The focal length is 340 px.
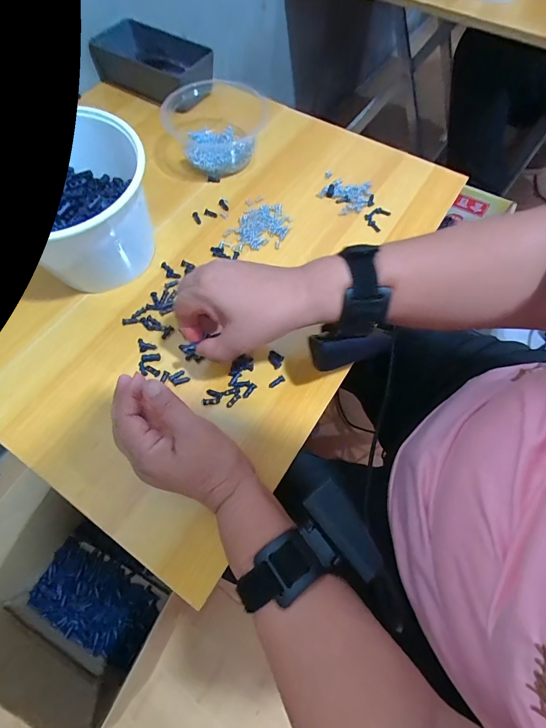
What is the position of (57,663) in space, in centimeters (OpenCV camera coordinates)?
(-34.4, 47.8, 54.9)

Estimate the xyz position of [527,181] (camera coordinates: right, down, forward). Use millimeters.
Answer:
(843, -604, 1142)

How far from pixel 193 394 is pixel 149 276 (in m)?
0.158

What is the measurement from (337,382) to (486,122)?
1.200m

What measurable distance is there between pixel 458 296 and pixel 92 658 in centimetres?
81.2

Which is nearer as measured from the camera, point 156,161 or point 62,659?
point 156,161

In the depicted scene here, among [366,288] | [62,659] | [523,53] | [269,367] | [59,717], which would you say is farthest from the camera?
[523,53]

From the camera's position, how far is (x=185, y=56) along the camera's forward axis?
52.1 cm

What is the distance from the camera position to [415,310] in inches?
10.56

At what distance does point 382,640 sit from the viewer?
22.9cm

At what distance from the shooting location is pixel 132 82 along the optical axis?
0.549m

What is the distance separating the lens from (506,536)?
21.2 centimetres

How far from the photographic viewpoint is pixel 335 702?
7.54 inches

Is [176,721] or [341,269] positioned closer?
[341,269]

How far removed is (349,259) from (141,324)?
23.9 centimetres

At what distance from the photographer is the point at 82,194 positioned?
38.0 centimetres

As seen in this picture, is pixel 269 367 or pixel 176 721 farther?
pixel 176 721

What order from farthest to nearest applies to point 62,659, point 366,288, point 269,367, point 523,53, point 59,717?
1. point 523,53
2. point 62,659
3. point 59,717
4. point 269,367
5. point 366,288

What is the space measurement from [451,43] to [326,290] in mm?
1213

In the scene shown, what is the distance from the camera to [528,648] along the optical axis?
160mm

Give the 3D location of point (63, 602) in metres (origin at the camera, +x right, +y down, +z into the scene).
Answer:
(-0.402, 0.458, 0.660)

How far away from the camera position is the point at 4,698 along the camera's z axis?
452mm

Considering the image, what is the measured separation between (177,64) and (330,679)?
0.734 metres
